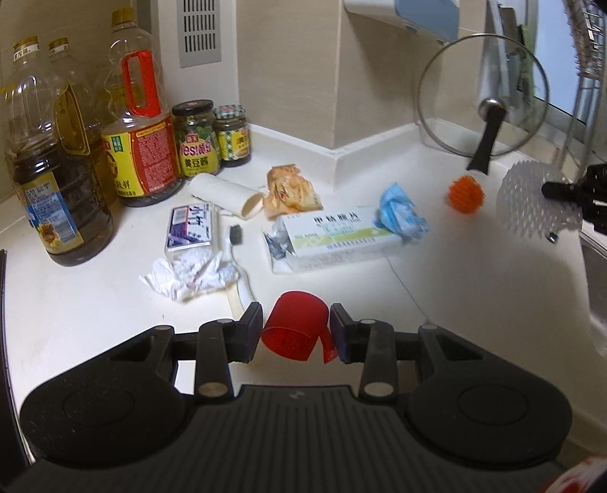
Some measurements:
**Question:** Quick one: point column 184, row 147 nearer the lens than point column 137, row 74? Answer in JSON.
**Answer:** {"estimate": false}

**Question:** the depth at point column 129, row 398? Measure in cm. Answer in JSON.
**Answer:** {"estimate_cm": 5.1}

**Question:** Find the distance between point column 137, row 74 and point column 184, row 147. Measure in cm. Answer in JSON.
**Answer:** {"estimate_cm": 14.1}

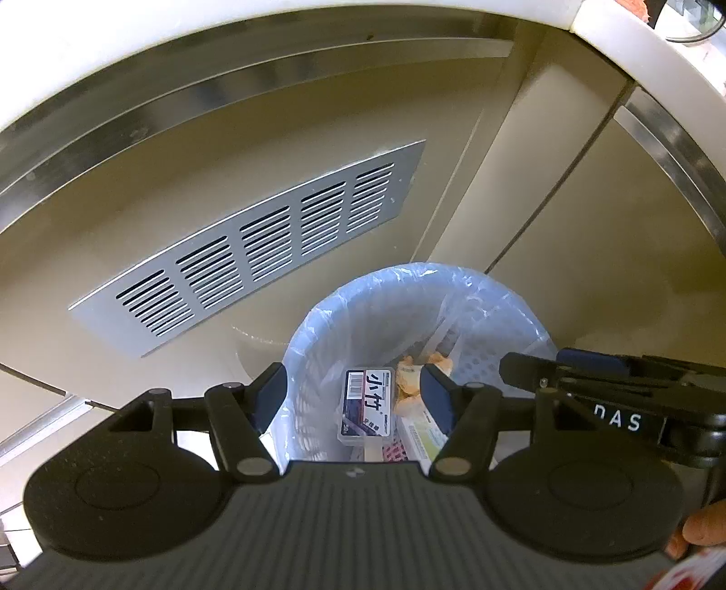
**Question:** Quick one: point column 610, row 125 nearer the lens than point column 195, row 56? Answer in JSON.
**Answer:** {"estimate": false}

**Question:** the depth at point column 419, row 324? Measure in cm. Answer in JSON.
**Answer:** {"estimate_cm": 32.7}

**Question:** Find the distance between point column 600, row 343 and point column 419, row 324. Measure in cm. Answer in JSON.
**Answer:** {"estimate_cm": 18.7}

